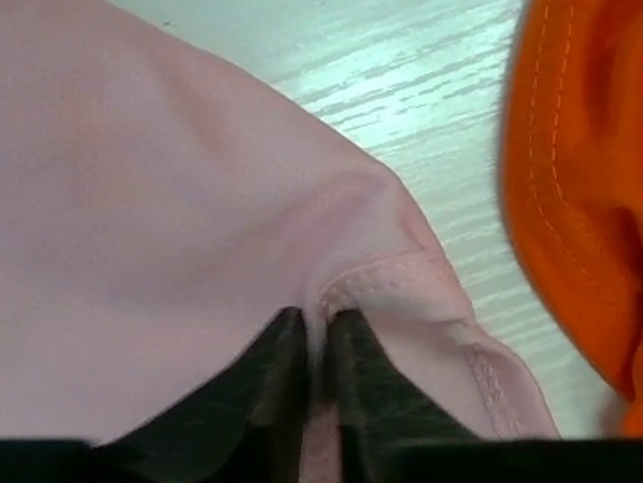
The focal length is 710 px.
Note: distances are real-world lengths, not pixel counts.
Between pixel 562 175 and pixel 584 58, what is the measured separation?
0.93 inches

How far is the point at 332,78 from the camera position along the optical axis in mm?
157

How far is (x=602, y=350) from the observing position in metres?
0.151

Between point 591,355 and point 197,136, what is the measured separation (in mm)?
98

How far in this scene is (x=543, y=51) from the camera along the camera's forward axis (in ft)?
0.479

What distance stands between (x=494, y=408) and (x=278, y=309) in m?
0.052

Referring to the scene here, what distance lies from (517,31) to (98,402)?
0.408 ft

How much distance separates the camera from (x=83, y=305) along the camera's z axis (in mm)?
156

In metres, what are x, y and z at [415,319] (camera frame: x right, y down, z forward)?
(0.020, 0.017, 0.148)

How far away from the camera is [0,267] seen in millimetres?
156

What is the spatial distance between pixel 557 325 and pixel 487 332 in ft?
0.053

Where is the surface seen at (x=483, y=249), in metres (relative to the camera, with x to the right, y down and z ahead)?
(0.036, 0.002, 0.155)

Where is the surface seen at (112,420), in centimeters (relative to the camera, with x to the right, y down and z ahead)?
(-4.5, 3.9, 15.5)

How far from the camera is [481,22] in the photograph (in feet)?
0.517

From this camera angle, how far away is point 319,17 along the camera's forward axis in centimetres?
15.8

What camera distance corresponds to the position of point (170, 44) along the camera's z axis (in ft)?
0.508

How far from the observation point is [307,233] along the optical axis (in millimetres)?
151

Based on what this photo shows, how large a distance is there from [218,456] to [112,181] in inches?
3.69
